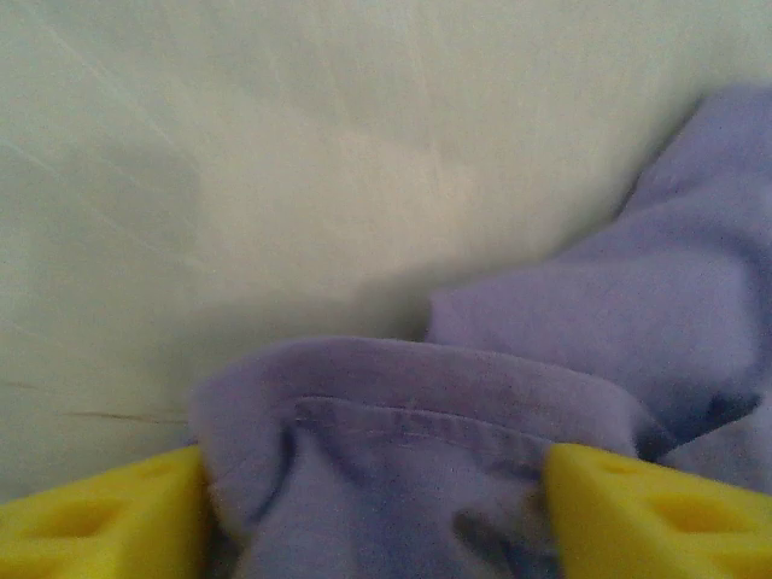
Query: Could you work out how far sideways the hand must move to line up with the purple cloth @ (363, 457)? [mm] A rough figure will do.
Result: 4 millimetres to the left
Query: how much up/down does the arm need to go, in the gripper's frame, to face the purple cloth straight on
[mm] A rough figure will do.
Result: 9 millimetres up
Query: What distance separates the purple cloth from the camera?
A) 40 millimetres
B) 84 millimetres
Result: B)
